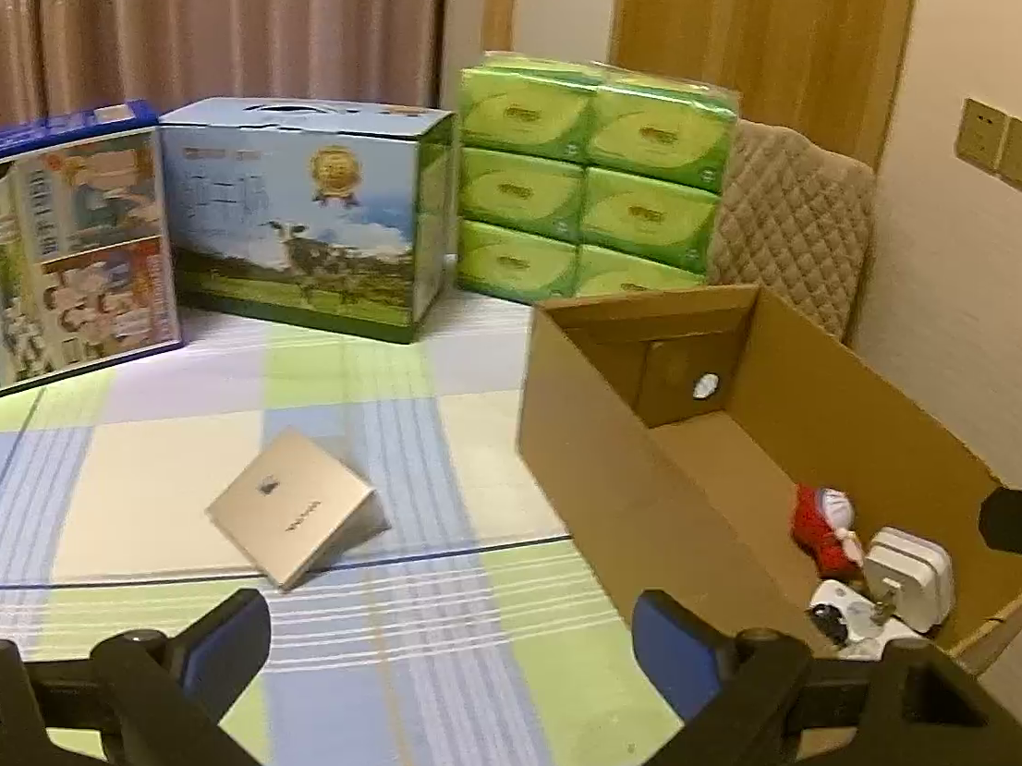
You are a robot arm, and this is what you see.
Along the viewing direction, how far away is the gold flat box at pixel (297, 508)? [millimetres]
The depth is 432 millimetres.
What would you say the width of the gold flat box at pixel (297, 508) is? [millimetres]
roughly 86 millimetres
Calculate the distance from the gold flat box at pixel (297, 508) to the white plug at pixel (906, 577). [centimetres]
About 39.3 centimetres apart.
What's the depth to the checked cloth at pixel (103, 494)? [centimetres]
Close to 45.8 centimetres.
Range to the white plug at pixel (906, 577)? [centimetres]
I'd say 35.6 centimetres.
